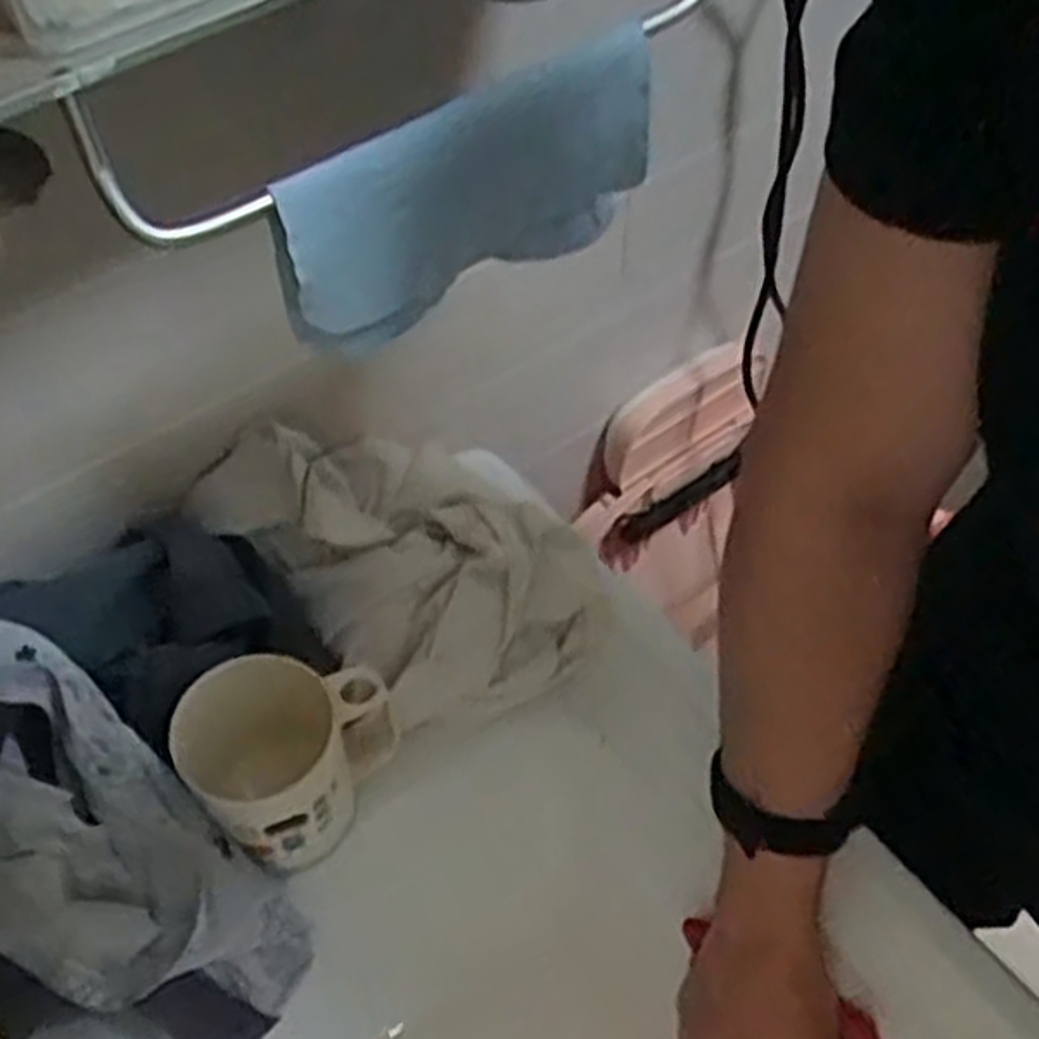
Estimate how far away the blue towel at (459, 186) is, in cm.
43.0
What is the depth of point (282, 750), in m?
0.554
